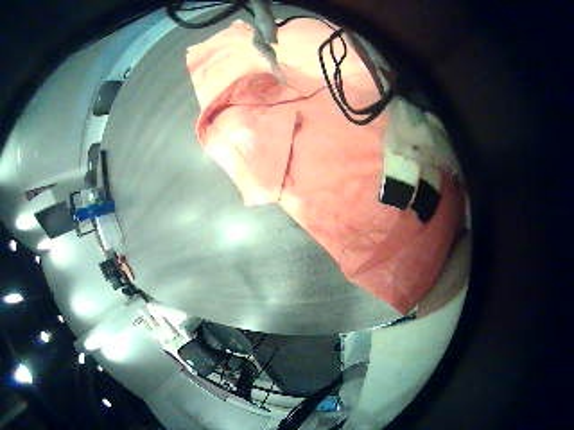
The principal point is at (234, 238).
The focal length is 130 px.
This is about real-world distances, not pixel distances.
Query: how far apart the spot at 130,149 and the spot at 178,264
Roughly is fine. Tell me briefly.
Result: Just about 43 centimetres.
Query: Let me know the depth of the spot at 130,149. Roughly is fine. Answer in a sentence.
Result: It's roughly 33 centimetres from the lens.
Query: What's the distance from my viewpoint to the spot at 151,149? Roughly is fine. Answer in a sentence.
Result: The camera is 27 centimetres from the spot at 151,149.
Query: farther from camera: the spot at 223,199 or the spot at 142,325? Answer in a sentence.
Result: The spot at 142,325 is deeper.
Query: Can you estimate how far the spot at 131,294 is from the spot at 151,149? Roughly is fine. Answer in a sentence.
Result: That's roughly 467 centimetres.
